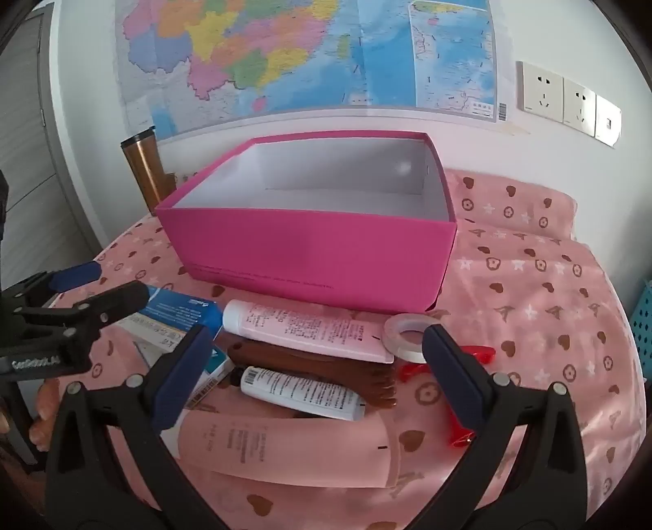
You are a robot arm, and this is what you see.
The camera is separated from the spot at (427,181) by 31.1 centimeters.
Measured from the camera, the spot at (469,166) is 33.4 centimeters away.
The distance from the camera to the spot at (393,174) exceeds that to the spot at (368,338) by 17.9 centimeters.
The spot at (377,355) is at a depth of 17.3 centimeters.
